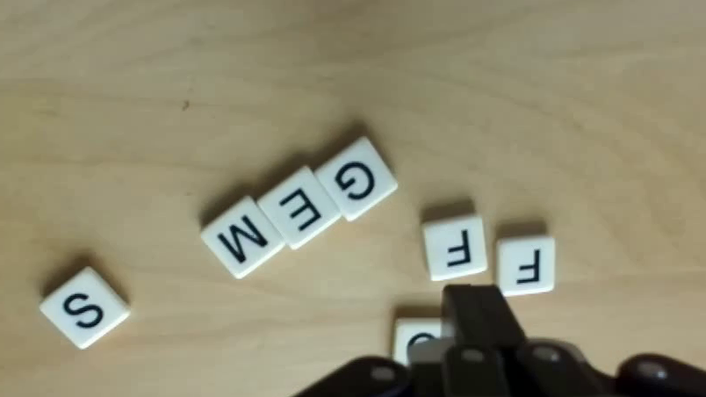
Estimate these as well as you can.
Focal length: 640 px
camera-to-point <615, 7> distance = 19.6 cm
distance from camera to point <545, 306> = 21.4 cm
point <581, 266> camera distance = 21.3 cm
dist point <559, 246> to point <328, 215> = 7.8 cm
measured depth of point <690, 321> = 22.3 cm
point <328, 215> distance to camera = 19.3 cm
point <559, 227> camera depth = 20.9 cm
